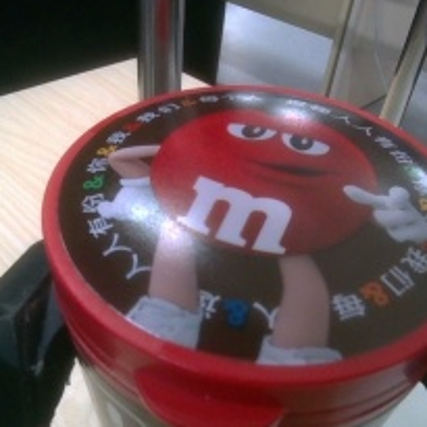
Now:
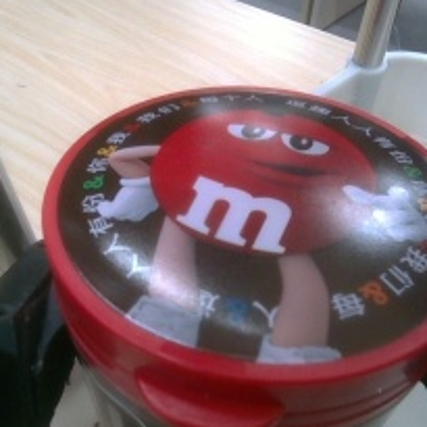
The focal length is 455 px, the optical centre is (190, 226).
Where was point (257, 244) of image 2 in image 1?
moved
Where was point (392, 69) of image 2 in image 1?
hidden
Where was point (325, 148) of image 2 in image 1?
on the gripper
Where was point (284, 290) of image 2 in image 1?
moved
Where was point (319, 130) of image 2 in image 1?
on the gripper
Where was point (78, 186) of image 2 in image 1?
on the gripper
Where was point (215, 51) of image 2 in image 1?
hidden
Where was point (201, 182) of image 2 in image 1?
moved
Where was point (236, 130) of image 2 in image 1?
moved
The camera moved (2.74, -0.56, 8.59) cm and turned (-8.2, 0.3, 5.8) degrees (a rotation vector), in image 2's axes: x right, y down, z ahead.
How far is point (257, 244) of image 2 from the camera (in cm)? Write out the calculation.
Same point in image 1: it moved, so can't triangulate
Depth ≈ 6.3 cm
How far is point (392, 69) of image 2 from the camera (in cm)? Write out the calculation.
Same point in image 1: hidden, so can't triangulate
Depth ≈ 20.5 cm
